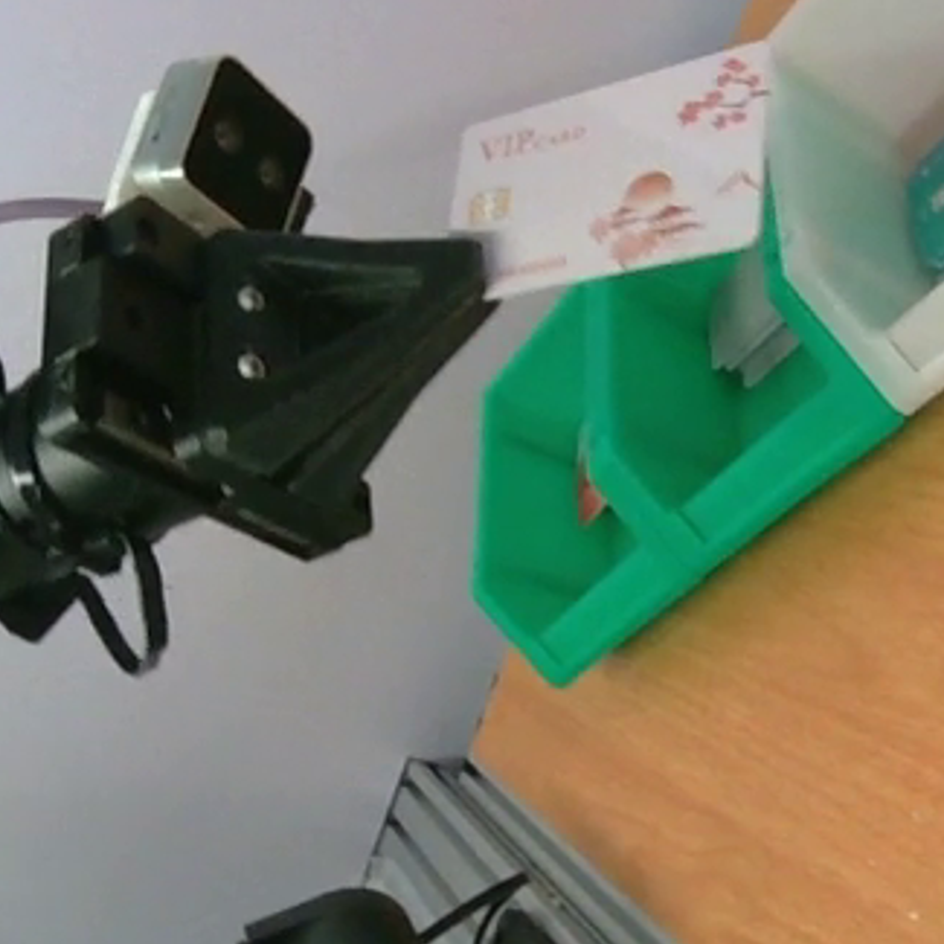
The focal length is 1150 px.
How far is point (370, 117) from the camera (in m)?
0.680
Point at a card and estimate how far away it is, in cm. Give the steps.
Location: (631, 175)
Edges: (451, 226), (762, 141)
Apparent size = √((762 − 451)² + (226 − 141)²) = 322 px
Physical size ≈ 8.1 cm
Distance from the camera = focal length × physical size ÷ apparent size = 1150 × 8.1 ÷ 322 = 28.9 cm
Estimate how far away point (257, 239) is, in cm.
29.5
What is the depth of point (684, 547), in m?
0.492
